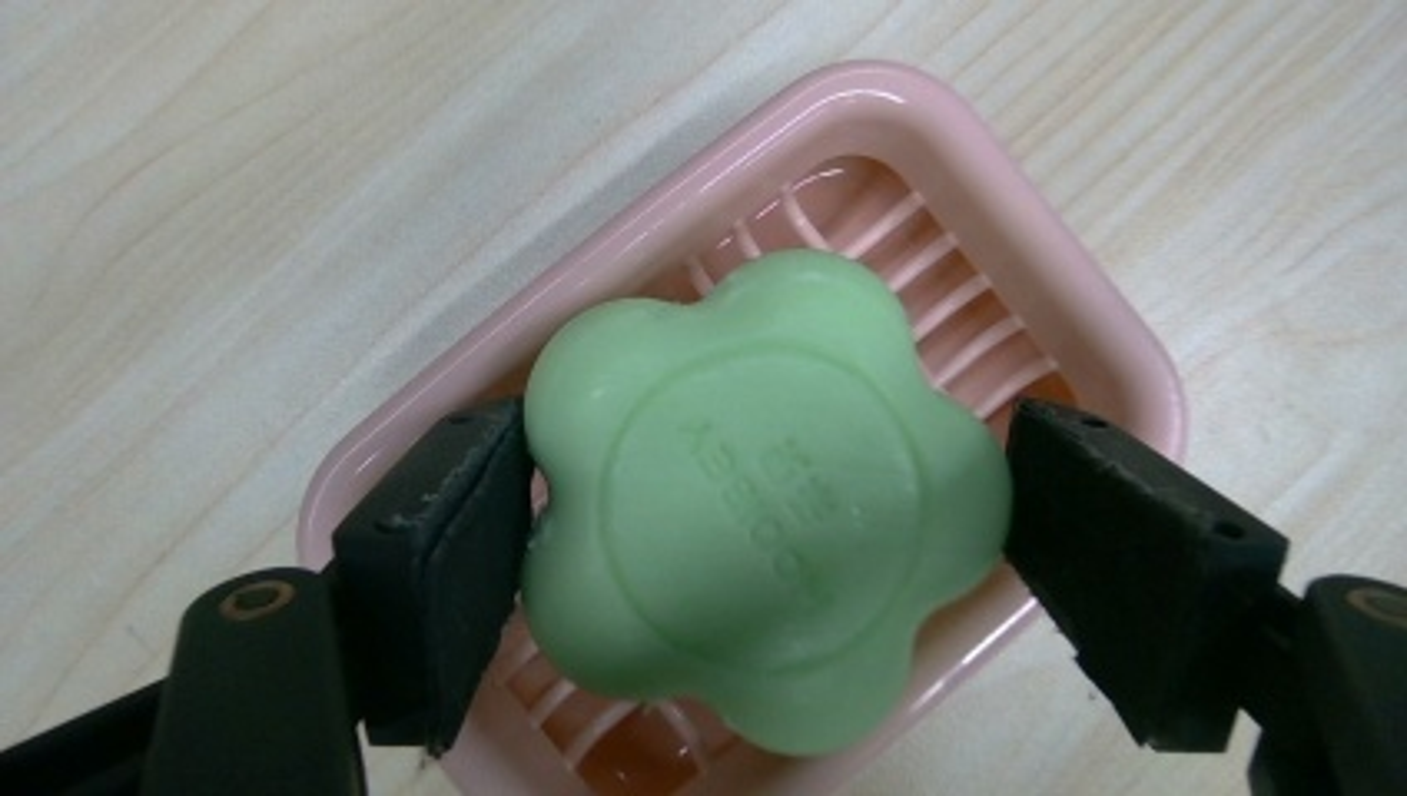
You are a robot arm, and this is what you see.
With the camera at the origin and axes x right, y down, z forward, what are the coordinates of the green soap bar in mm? (7, 11, 73)
